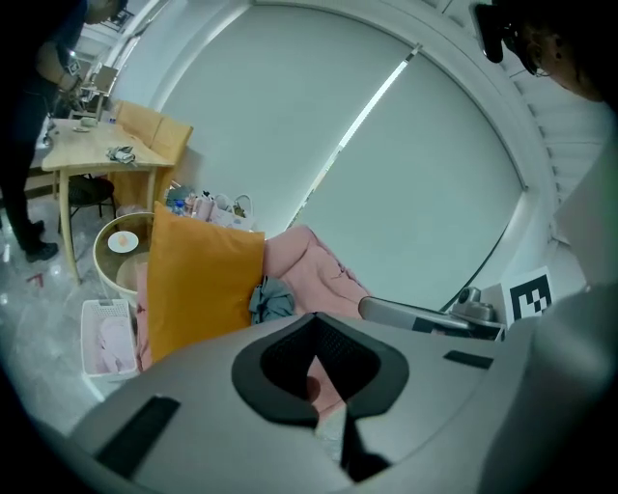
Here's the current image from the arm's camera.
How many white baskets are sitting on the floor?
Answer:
There is one white basket on the floor.
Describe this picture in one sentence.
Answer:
A wide, round view past a grey gripper shows a pink sofa with an orange pillow, a round side table, a white basket on the floor, and a person standing by a wooden table.
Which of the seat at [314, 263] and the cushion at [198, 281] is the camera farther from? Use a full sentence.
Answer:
From the camera's viewpoint, the farther of the seat at [314, 263] and the cushion at [198, 281] is the seat.
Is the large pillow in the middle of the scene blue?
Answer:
No, the large pillow is orange.
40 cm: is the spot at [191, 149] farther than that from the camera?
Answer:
yep
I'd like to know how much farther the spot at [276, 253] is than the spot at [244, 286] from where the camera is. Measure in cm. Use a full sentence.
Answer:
Compared with the spot at [244, 286], the spot at [276, 253] is farther from the lens by 16.1 cm.
